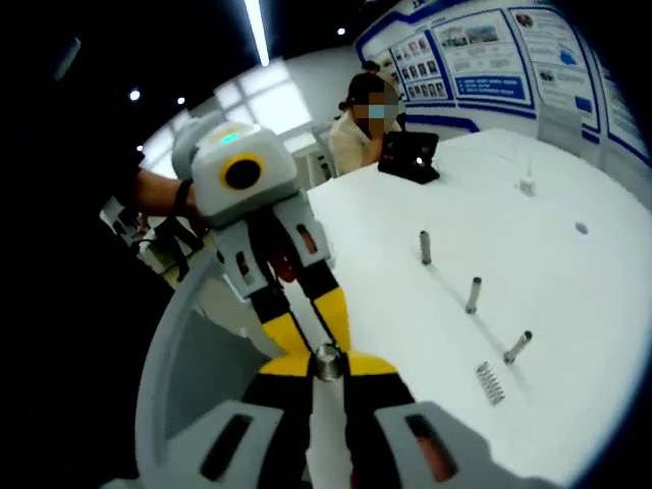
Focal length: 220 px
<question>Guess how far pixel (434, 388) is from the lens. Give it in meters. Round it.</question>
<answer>0.18 meters</answer>
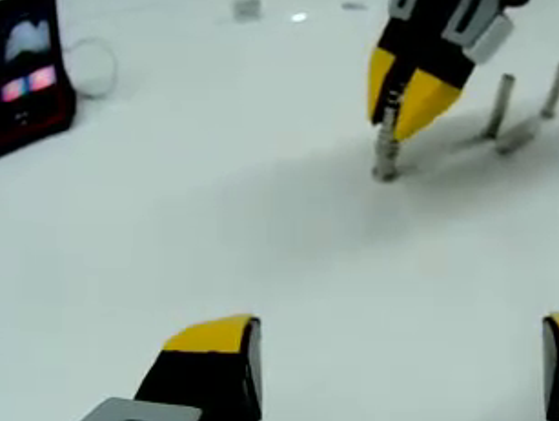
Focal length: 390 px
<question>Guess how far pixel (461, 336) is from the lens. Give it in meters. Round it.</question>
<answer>0.18 meters</answer>
